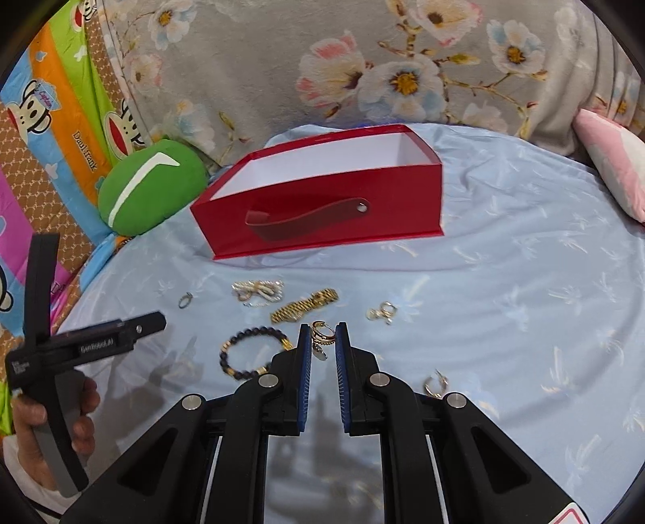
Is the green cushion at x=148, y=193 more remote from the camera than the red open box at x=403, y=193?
yes
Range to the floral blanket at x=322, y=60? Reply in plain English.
From the viewpoint of this photo, the floral blanket at x=322, y=60 is 0.421 metres away.
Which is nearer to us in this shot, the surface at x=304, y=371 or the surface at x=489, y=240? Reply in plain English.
Between the surface at x=489, y=240 and the surface at x=304, y=371, the nearer to the camera turns out to be the surface at x=304, y=371.
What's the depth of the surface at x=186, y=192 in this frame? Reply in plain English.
The distance from the camera to the surface at x=186, y=192 comes out to 0.598 metres.
